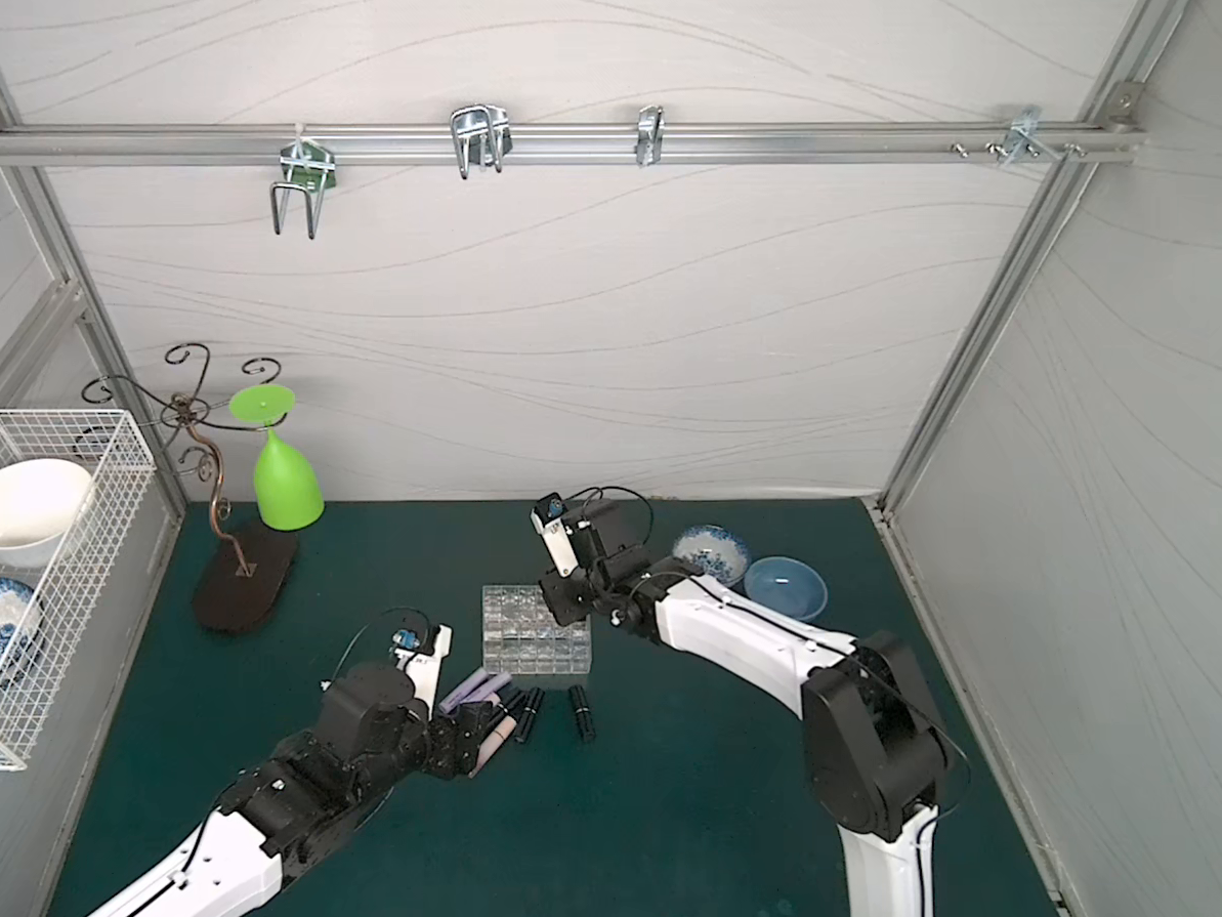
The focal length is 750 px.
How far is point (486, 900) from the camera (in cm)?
84.7
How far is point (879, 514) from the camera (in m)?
1.267
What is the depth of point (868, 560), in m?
1.177
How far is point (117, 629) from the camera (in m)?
1.080
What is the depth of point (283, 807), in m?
0.552
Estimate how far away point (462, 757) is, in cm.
71.1
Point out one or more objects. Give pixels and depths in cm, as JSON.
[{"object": "dark metal cup stand", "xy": [239, 591], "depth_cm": 110.1}, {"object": "green plastic goblet", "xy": [289, 497], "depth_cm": 94.4}]
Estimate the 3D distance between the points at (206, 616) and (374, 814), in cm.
52.5
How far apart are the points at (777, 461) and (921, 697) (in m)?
0.728
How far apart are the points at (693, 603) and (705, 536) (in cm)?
48.9
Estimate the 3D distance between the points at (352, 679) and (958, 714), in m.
0.846
